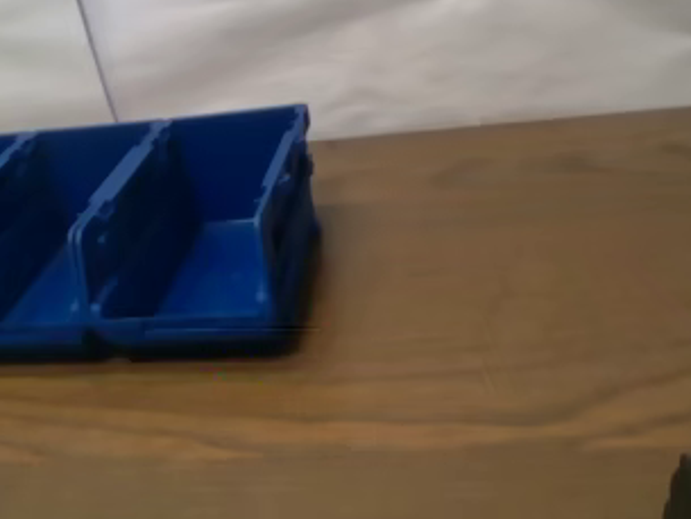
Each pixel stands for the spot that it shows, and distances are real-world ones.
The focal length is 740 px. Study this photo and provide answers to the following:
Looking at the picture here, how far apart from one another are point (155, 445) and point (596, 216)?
0.297 meters

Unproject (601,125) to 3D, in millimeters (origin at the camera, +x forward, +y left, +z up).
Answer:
(579, -200, 105)

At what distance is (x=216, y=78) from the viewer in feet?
1.936

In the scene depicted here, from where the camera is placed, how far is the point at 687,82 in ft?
1.880

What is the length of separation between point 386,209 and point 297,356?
0.519ft

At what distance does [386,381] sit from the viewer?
366 mm

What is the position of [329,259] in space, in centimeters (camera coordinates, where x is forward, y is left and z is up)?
(46.9, 1.0, 0.0)

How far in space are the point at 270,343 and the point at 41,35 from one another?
1.159 ft

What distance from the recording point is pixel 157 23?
0.569 meters

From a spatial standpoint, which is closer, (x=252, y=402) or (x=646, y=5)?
(x=252, y=402)

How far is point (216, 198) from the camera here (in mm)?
507

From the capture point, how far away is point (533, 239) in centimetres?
45.8

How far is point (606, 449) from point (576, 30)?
0.354 meters

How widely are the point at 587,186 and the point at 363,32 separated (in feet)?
0.665

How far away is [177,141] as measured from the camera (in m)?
0.482

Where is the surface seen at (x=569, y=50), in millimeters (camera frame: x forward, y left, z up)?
(562, -171, 159)

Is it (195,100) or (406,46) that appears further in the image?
(195,100)

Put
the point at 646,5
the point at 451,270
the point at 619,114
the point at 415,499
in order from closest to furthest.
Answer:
the point at 415,499
the point at 451,270
the point at 646,5
the point at 619,114

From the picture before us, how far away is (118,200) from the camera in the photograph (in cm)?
39.7

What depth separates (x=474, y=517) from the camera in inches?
11.57

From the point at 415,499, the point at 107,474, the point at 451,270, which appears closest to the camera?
the point at 415,499

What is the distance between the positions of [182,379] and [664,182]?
33.4cm

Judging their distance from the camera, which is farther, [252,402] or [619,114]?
[619,114]
